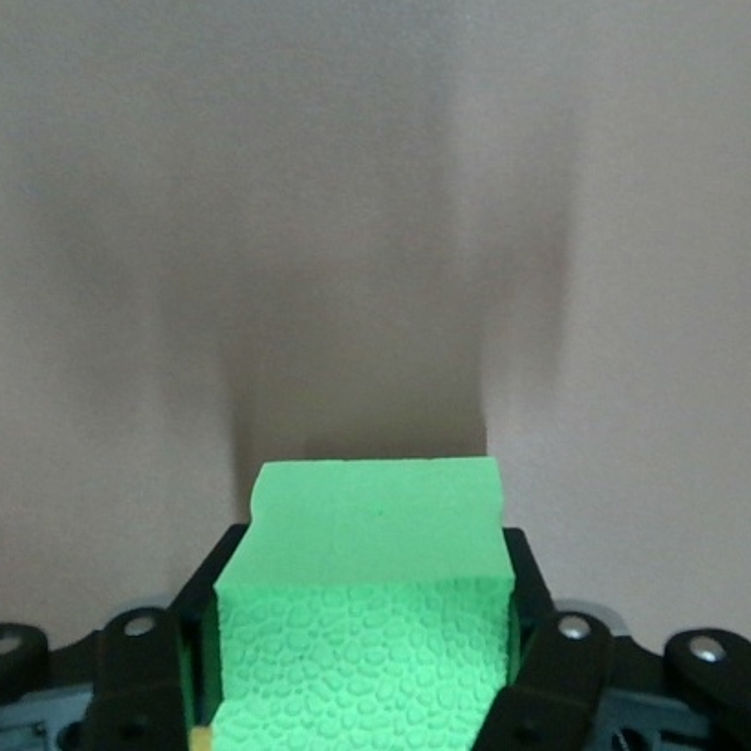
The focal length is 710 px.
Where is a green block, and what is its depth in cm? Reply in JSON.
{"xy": [367, 581], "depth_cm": 12.4}
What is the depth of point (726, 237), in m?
0.187
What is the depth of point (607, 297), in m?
0.187
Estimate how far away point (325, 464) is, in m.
0.170
